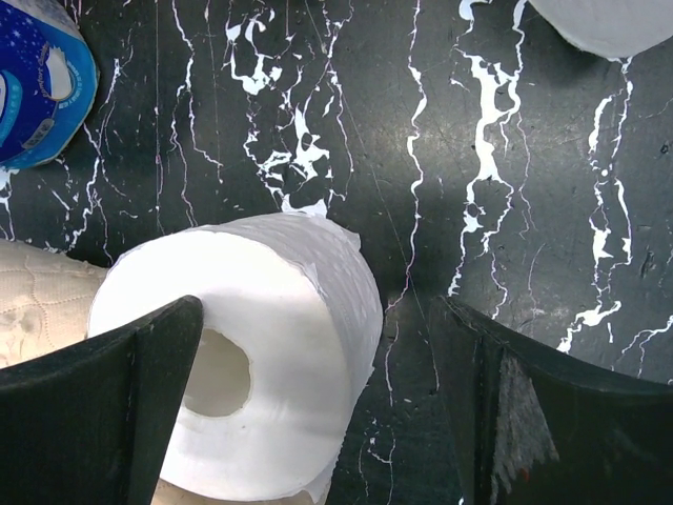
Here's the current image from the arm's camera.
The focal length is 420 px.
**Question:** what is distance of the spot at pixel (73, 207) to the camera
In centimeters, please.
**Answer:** 27.5 centimeters

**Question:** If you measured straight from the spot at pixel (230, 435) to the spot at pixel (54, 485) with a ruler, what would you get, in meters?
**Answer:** 0.091 meters

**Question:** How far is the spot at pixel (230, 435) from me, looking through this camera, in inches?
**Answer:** 6.2 inches

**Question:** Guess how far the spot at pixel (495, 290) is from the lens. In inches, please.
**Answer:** 8.9 inches

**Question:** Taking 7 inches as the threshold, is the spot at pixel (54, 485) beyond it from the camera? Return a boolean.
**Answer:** false

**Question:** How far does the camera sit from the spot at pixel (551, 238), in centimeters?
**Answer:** 21.6 centimeters

